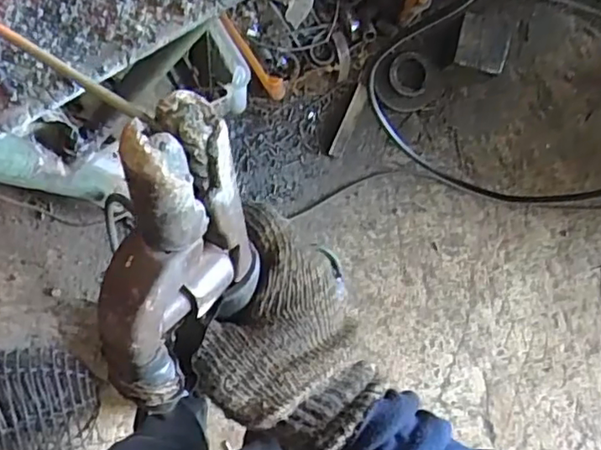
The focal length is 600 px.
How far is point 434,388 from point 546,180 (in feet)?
1.592

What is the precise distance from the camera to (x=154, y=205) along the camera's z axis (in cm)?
20.4

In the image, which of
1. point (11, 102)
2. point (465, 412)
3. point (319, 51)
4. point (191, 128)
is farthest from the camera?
point (465, 412)

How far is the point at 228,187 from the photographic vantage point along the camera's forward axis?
227 millimetres

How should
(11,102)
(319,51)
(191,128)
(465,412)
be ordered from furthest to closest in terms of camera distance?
(465,412), (319,51), (11,102), (191,128)

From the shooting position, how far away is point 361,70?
3.813 ft

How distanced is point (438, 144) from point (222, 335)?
1.001 metres

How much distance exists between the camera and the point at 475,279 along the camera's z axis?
1.241 m

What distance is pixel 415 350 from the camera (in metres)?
1.231

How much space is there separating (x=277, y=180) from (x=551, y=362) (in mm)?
689

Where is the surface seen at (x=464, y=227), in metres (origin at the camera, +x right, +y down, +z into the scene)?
(0.337, 0.006, 1.230)

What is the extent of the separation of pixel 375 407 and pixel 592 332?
1122 millimetres

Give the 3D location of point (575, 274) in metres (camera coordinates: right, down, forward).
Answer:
(0.572, 0.104, 1.247)

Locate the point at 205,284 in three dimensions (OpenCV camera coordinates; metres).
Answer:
(-0.041, 0.025, 0.258)

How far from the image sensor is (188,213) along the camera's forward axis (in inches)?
8.40

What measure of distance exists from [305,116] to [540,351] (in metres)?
0.692

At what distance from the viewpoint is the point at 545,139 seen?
1.213 metres

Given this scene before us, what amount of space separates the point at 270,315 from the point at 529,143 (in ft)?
3.475

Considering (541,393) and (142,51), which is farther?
(541,393)

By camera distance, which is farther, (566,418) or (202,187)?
(566,418)

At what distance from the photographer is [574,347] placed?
1.265 m

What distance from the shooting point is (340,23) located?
1138mm

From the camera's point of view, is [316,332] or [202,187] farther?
[316,332]
